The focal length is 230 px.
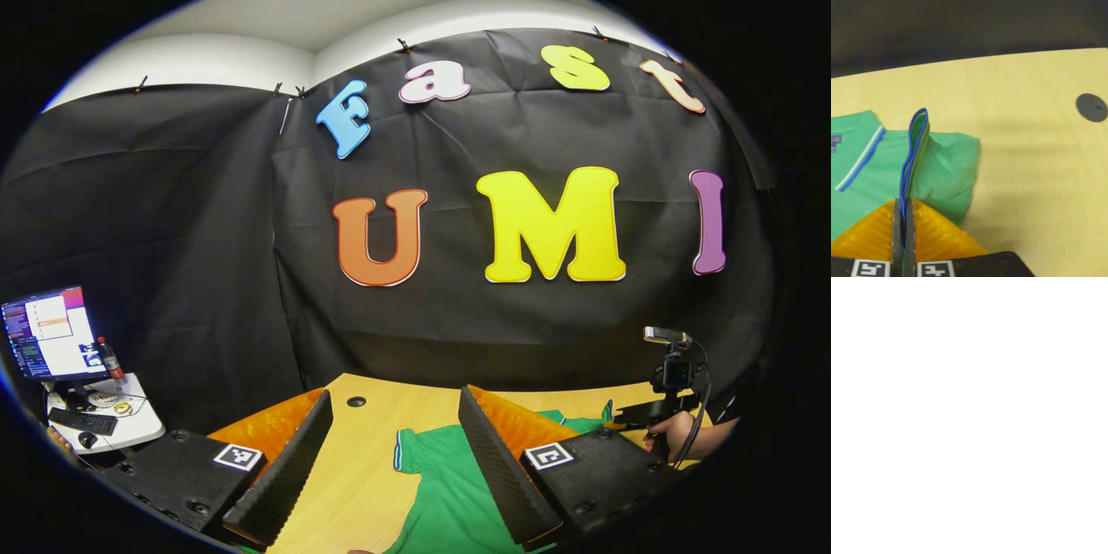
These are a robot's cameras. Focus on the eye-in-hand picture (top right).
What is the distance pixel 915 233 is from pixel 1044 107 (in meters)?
0.255

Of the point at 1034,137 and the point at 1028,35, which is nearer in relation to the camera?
the point at 1034,137

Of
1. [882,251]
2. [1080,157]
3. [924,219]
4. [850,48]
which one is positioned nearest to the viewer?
[882,251]

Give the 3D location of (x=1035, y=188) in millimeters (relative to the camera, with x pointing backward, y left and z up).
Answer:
(-233, -74, -59)

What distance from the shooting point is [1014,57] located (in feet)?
1.178

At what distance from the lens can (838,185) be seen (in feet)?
0.734

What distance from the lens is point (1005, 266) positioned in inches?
2.84

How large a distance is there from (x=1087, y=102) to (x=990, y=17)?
19.7 centimetres

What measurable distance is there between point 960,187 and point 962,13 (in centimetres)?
25.6

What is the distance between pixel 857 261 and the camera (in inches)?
2.52

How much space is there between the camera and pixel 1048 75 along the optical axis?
335mm

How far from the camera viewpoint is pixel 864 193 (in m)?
0.224

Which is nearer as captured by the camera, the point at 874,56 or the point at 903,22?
the point at 903,22

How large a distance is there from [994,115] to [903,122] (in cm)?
11.9

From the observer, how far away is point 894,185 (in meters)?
0.230

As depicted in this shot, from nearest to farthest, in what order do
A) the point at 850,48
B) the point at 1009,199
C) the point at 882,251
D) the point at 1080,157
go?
the point at 882,251, the point at 1009,199, the point at 1080,157, the point at 850,48

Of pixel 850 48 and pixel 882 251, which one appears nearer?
pixel 882 251

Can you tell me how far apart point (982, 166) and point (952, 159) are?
35 mm

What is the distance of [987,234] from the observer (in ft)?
0.683

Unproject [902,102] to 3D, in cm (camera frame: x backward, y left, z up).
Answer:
(-30.8, 9.4, 5.9)

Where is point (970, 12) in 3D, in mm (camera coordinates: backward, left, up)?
(-278, -14, 197)

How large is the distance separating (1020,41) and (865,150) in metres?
0.301

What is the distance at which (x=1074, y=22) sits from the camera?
1.000 ft
